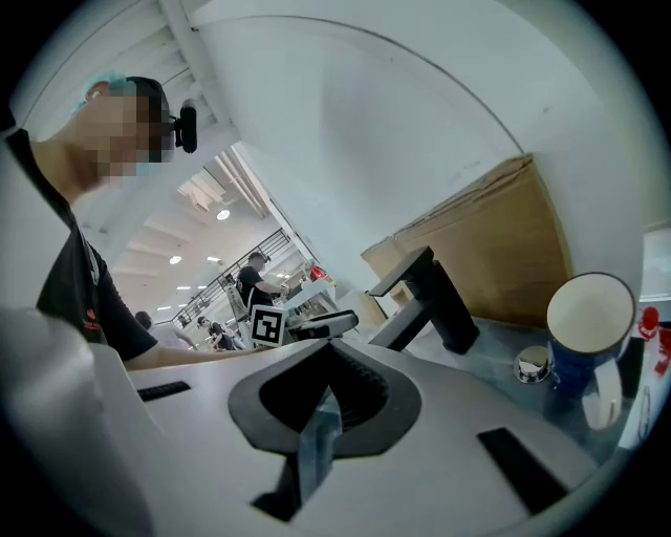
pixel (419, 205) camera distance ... 0.271 metres
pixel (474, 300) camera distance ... 0.229 metres
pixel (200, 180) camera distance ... 4.012 metres
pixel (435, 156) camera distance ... 0.182 metres
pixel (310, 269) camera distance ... 5.573 metres
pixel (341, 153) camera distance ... 0.364 metres
